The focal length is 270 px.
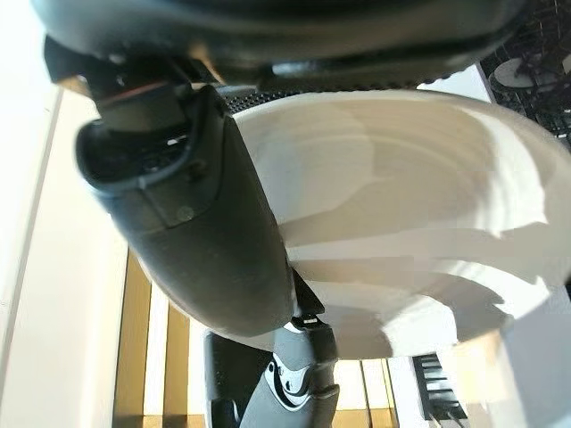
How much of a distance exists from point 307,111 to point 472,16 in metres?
0.05

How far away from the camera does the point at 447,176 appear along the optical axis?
10.6cm

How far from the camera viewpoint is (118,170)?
0.05m

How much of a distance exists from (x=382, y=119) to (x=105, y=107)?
7.8 centimetres

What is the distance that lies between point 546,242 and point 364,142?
8.6cm

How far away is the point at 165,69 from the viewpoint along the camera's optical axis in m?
0.04

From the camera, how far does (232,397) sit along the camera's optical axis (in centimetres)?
15.5

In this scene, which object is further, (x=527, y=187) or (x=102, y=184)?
(x=527, y=187)

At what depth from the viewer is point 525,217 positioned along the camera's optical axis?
106 mm

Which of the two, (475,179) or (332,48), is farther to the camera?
(475,179)

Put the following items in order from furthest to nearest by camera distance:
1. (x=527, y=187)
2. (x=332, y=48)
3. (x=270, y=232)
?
(x=527, y=187)
(x=270, y=232)
(x=332, y=48)

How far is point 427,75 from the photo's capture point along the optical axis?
50mm

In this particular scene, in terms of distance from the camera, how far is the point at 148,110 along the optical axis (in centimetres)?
4.8

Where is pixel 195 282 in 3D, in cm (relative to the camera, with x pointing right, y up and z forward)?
(-2.3, -1.5, 6.9)

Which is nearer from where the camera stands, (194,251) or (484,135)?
(194,251)

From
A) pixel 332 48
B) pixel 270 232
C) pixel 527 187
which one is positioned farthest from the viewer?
pixel 527 187

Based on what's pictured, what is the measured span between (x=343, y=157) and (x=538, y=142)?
0.197 feet

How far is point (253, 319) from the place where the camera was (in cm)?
8.4

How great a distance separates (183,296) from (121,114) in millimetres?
46

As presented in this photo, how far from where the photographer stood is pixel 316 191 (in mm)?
114

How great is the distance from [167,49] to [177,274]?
47 millimetres

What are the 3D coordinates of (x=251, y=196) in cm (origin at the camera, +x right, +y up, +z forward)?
(-0.8, 0.6, 6.2)

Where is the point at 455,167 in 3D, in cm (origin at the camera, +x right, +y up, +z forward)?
(6.4, 2.1, 10.3)
